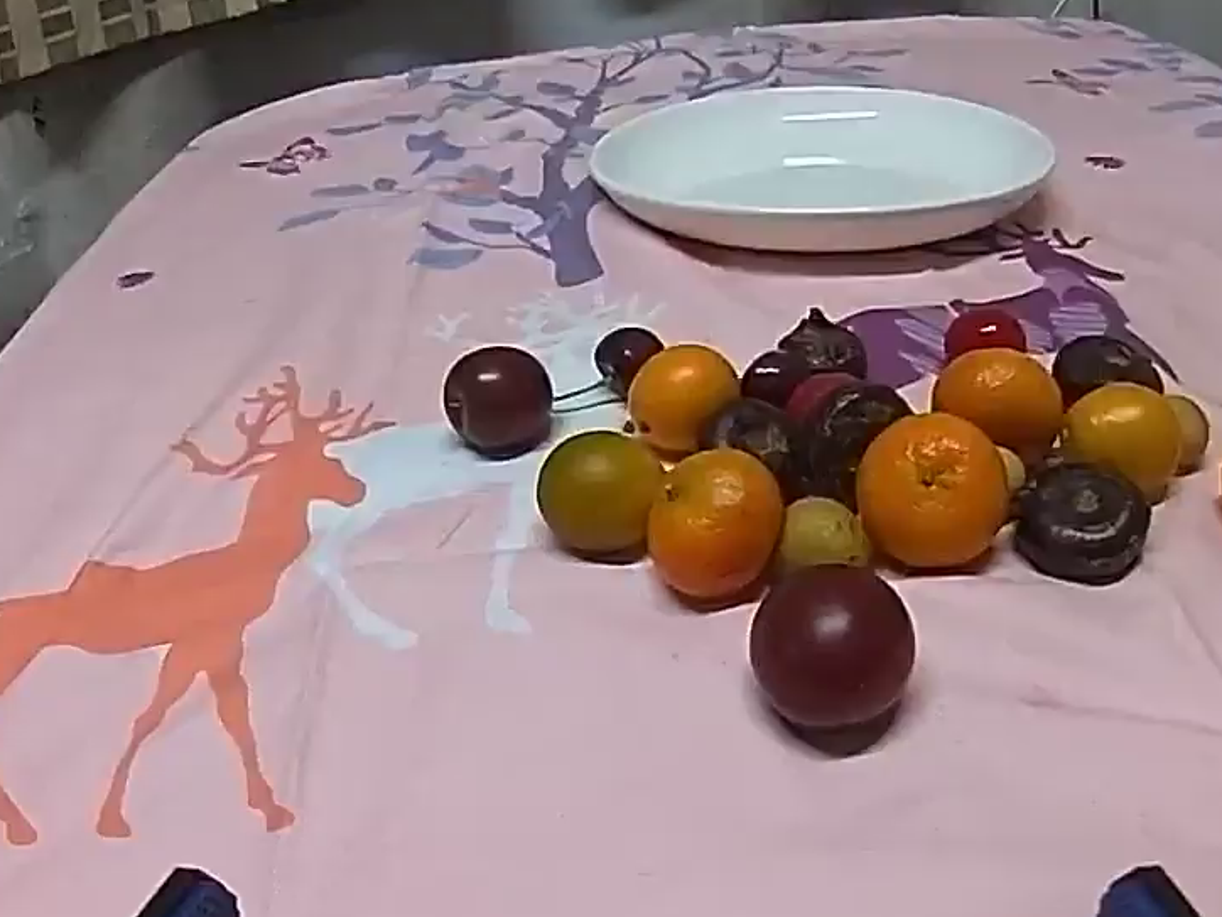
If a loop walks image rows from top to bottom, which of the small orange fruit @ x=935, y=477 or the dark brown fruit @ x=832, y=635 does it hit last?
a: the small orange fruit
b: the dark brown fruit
b
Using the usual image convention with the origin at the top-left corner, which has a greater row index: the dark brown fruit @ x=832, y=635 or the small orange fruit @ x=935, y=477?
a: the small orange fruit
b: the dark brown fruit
b
